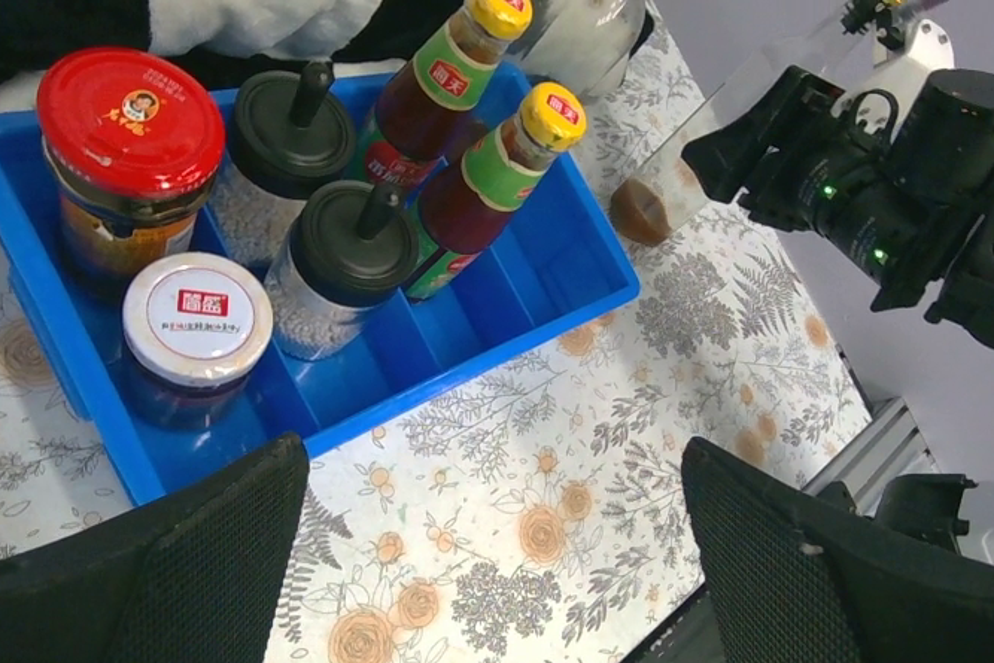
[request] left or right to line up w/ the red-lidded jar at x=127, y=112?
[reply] Left.
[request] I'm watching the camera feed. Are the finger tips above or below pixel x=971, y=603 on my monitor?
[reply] Above.
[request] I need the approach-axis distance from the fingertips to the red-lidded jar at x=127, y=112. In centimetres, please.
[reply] 15.5 cm.
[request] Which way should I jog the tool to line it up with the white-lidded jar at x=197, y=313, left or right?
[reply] Left.
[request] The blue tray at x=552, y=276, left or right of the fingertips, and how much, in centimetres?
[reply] Right 3.9 cm.
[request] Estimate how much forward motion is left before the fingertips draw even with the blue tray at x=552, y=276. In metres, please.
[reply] 0.302 m.
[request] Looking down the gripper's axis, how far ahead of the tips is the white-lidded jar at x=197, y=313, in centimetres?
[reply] 11.6 cm.
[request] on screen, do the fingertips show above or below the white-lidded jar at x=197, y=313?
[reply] Below.
